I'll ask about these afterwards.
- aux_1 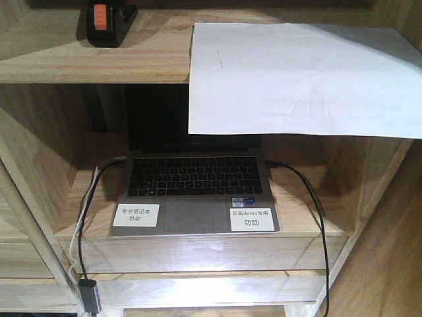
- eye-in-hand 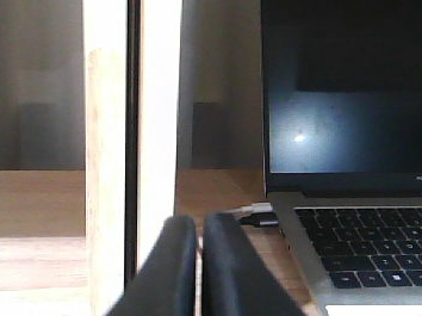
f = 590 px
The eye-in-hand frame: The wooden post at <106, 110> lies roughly 14.8 centimetres from the fingertips.
